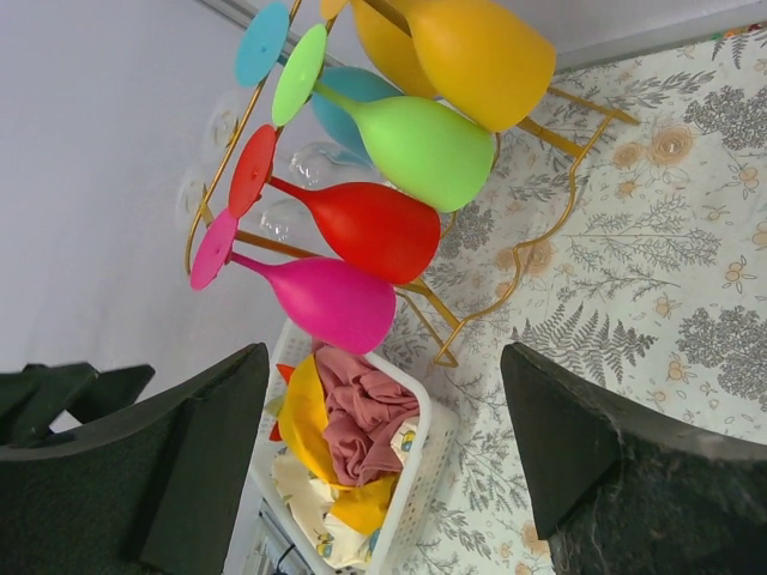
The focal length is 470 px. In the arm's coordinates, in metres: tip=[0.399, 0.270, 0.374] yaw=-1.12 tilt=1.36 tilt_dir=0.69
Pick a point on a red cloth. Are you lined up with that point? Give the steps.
Red cloth: pixel (368, 406)
Going straight down, the gripper lands at: (724, 429)
Offset right in the picture ≈ -0.312 m
Offset up in the picture ≈ 0.041 m
Picture right, in the arm's axes = (cos(yaw), sin(yaw)) = (cos(-1.12), sin(-1.12)) = (0.436, -0.900)
Picture up, in the arm's axes = (-sin(yaw), cos(yaw)) = (0.900, 0.436)
Move = offset right × picture right + offset up × picture up = -0.312 × (0.436, -0.900) + 0.041 × (0.900, 0.436) = (-0.099, 0.299) m
Target = tip + move = (0.399, 0.270) + (-0.099, 0.299) = (0.300, 0.569) m
Distance to move = √((-0.099)² + 0.299²) = 0.315 m
Lined up (within 0.02 m)? 0.315 ≥ 0.02, so no
